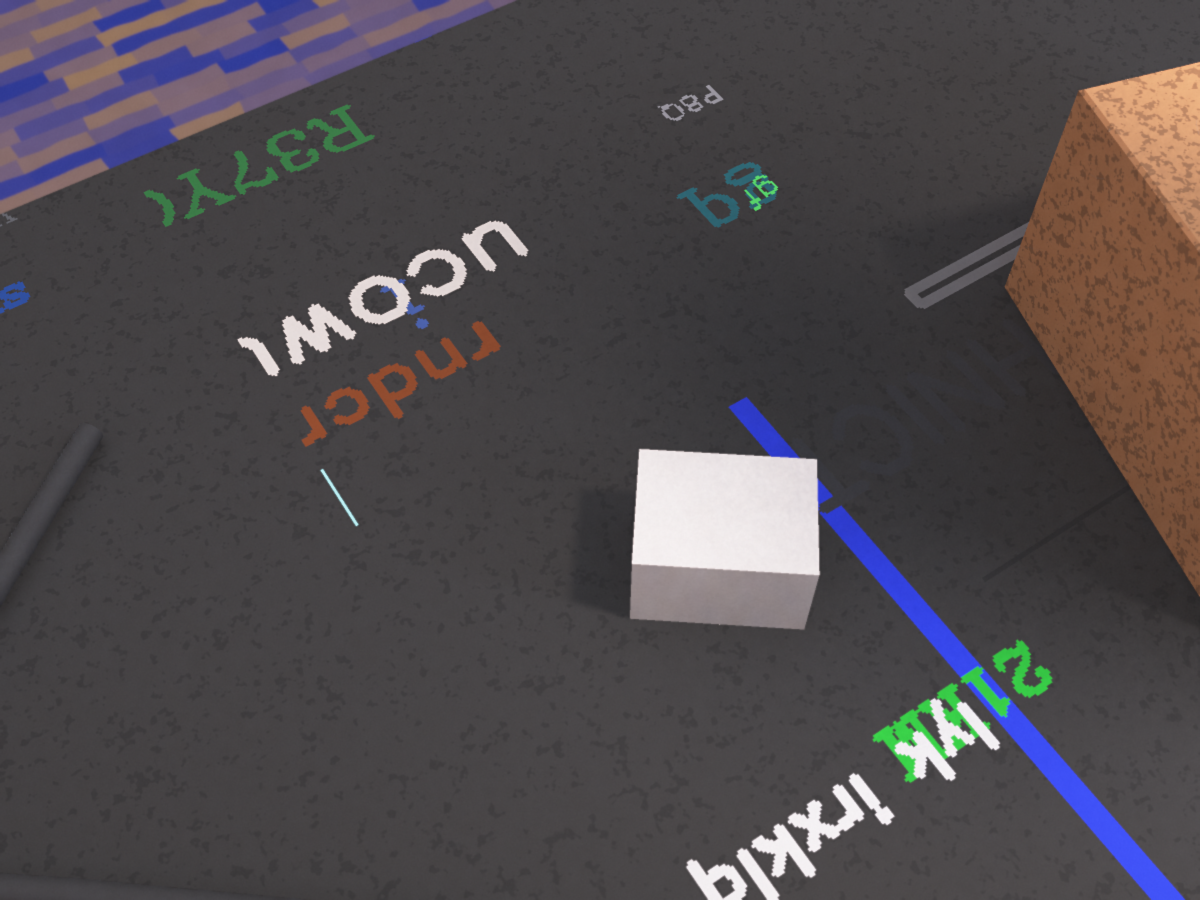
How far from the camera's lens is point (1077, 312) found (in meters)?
0.325

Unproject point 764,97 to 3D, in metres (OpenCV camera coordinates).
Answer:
(0.048, -0.102, 0.396)

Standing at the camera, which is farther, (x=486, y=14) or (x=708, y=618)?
(x=486, y=14)

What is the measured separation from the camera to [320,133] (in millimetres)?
388

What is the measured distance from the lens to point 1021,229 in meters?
0.368

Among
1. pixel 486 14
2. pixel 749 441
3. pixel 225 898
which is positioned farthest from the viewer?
pixel 486 14

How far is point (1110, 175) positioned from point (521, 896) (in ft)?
0.643

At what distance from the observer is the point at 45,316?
352 mm

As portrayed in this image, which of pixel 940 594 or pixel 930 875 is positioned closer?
pixel 930 875

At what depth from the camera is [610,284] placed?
35.7 cm

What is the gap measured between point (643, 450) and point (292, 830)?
0.107 meters

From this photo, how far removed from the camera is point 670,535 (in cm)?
28.7

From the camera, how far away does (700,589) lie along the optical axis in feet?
0.952

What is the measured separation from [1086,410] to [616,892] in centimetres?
16.2

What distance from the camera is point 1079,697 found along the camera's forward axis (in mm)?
293

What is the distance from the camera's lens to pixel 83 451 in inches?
12.69

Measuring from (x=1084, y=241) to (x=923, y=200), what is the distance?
0.067 m

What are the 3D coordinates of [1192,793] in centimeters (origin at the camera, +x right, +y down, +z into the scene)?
(12.2, 7.1, 28.2)

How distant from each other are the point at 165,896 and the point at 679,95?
0.254 meters

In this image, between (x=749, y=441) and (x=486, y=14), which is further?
(x=486, y=14)

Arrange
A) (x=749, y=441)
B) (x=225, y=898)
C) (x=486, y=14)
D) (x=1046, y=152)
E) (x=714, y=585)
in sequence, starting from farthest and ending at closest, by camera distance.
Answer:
1. (x=486, y=14)
2. (x=1046, y=152)
3. (x=749, y=441)
4. (x=714, y=585)
5. (x=225, y=898)

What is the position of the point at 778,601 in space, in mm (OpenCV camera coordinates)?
(38, 32, 292)

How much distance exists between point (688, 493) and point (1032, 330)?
0.372 feet
